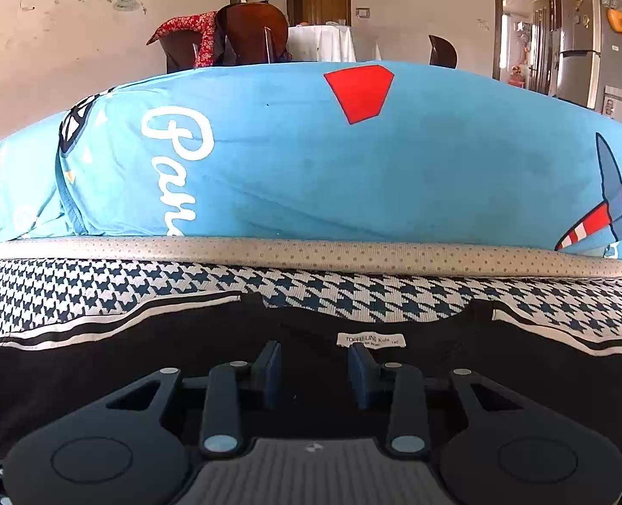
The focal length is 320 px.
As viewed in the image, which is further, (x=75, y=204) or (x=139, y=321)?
(x=75, y=204)

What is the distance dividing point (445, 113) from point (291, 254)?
0.18 meters

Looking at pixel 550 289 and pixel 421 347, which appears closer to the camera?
pixel 421 347

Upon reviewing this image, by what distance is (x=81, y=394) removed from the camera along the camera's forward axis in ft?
0.51

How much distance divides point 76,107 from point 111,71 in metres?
1.35

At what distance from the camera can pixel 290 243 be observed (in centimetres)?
27.6

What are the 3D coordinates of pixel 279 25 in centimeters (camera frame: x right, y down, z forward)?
(-12.9, -92.4, 105.0)

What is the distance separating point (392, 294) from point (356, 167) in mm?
111

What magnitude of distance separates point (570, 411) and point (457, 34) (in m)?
3.87

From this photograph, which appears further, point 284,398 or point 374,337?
point 374,337

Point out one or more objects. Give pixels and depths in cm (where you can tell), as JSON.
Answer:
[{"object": "fridge", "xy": [576, 72]}, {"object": "light blue printed quilt", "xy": [311, 161], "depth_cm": 26.7}, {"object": "white-clothed table", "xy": [320, 42], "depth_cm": 141.3}, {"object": "black T-shirt", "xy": [139, 363], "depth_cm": 17.6}]

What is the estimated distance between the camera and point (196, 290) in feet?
0.80

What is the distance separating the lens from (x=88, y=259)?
296 mm

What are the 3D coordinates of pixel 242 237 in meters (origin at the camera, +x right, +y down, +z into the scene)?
(-0.063, -0.015, 0.290)

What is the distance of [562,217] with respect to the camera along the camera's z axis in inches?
9.77

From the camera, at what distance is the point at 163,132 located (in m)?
0.27

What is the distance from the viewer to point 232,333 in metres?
0.19

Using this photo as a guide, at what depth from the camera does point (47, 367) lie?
167 millimetres
